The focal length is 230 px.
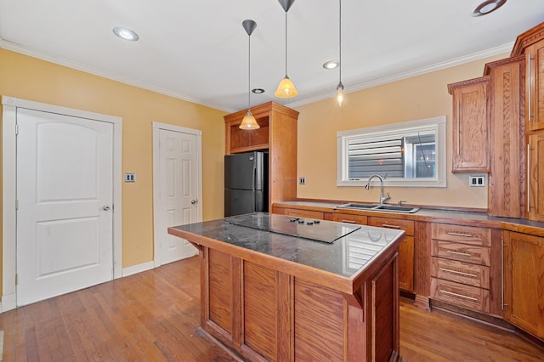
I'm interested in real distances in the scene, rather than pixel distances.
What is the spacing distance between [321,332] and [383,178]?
249cm

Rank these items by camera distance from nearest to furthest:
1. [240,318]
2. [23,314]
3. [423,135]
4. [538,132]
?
[240,318] → [538,132] → [23,314] → [423,135]

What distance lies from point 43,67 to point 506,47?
487 centimetres

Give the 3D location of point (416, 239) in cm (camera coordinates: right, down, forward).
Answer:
(148, 59, 233)

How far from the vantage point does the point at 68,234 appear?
2.66 meters

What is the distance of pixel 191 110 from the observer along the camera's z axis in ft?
12.6

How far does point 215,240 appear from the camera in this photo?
56.5 inches

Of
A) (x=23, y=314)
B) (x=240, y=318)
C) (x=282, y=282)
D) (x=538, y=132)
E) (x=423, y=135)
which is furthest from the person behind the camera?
(x=423, y=135)

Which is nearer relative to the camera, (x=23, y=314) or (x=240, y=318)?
(x=240, y=318)

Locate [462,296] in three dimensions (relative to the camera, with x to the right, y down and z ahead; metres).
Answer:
(1.74, 1.05, 2.09)

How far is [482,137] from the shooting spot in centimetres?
227

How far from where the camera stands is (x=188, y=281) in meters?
2.90

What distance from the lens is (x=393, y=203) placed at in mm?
3021

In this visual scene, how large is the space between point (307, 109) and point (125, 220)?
3234mm

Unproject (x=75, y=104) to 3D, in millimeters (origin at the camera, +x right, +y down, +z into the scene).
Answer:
(-2323, -898, 2703)

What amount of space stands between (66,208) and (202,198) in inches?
70.6

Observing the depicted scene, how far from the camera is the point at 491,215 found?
7.18 feet

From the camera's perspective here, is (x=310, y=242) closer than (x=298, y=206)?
Yes

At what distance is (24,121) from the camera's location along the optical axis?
2.37m

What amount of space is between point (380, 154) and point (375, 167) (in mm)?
202

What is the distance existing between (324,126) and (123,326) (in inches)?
137

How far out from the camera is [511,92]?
81.3 inches

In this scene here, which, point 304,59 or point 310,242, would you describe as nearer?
point 310,242
